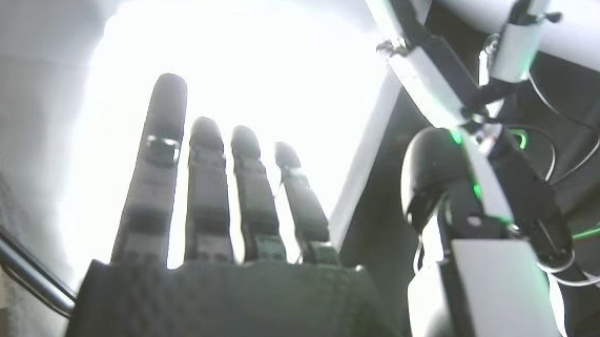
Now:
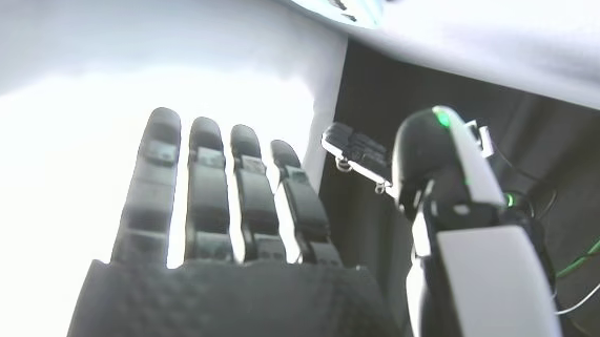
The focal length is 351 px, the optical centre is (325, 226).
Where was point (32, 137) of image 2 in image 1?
[142, 49]
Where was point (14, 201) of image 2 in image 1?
[118, 106]
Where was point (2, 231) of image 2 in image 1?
[104, 133]
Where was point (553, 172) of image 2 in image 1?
out of view
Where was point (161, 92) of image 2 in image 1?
[254, 27]
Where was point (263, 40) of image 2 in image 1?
out of view
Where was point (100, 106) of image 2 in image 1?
[201, 31]
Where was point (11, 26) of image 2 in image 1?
out of view
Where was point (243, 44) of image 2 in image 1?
out of view
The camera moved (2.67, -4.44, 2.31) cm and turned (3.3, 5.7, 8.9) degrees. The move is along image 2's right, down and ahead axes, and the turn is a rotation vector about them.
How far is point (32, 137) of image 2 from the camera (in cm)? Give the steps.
In image 1: (142, 49)
Lens distortion: too large to triangulate
Depth by eye ≈ 32.1 cm
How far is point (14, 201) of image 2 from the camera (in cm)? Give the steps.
In image 1: (118, 106)
Lens distortion: too large to triangulate
Depth by eye ≈ 32.8 cm
